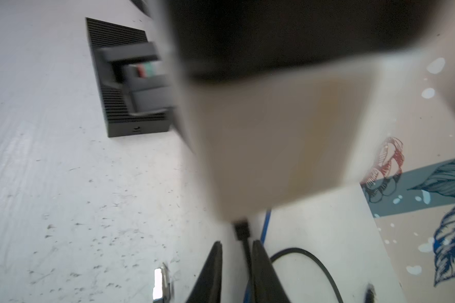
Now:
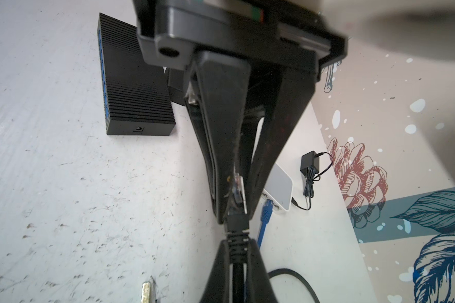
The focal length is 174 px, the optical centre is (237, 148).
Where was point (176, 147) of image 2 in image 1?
[176, 142]
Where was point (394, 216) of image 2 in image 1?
[411, 188]
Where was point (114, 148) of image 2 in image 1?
[116, 149]
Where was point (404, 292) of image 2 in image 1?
[424, 263]
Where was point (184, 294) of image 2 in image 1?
[195, 277]
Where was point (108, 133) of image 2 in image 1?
[109, 135]
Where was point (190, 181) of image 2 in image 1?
[193, 172]
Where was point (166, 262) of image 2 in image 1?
[176, 250]
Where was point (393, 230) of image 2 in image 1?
[411, 202]
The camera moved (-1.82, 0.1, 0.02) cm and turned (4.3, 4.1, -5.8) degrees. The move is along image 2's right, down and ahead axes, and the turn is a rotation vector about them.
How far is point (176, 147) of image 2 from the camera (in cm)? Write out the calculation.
In image 1: (176, 142)
Lens distortion: small
Without the rotation = (176, 142) rotated by (-4.3, -4.1, 5.8) degrees = (162, 148)
Shift in x = 162 - 176 = -14 px
Pixels from centre = 162 - 237 = -75 px
Depth = (focal length * move right - pixels from centre * move ahead) / shift = (174 * (-1.82) - (-75) * 0.02) / (-14) = (-316.68 - (-1.5)) / (-14) = -315.18 / (-14) = 22.5 cm
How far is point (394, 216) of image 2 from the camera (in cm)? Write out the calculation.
In image 1: (411, 188)
Lens distortion: small
Without the rotation = (411, 188) rotated by (-4.3, -4.1, 5.8) degrees = (386, 215)
Shift in x = 386 - 394 = -8 px, too small to triangulate
Depth by eye: about 44.6 cm
